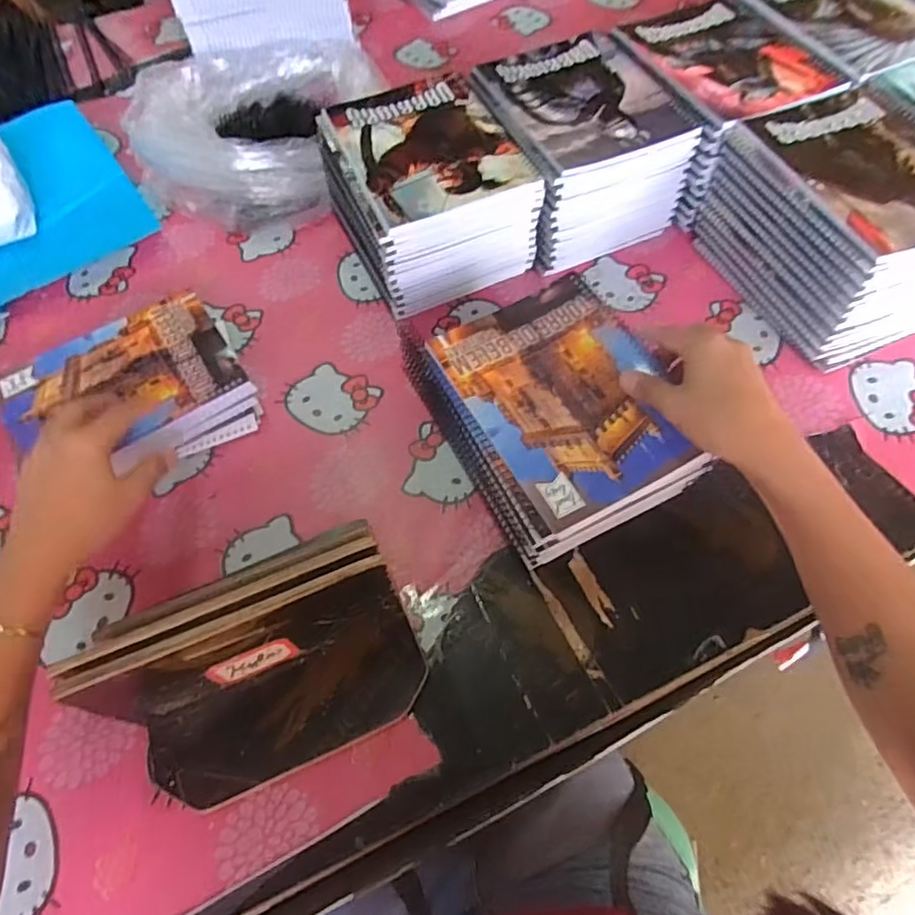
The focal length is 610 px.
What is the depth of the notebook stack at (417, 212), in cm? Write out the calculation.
Endpoints: (392, 89), (470, 294)
Actual span ≈ 22.3 cm
Span in pixels = sqrt((470 - 392)^2 + (294 - 89)^2) = 219 px
Distance = focal length * actual span / span in pixels = 610 * 22.3 / 219 = 62.1 cm
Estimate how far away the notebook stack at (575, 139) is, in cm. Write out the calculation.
Endpoints: (569, 39), (636, 243)
Actual span ≈ 22.9 cm
Span in pixels = sqrt((636 - 569)^2 + (243 - 39)^2) = 215 px
Distance = focal length * actual span / span in pixels = 610 * 22.9 / 215 = 65.0 cm
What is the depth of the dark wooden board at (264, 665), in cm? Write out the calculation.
Endpoints: (57, 701), (385, 563)
Actual span ≈ 22.7 cm
Span in pixels = sqrt((385 - 57)^2 + (701 - 563)^2) = 356 px
Distance = focal length * actual span / span in pixels = 610 * 22.7 / 356 = 38.9 cm
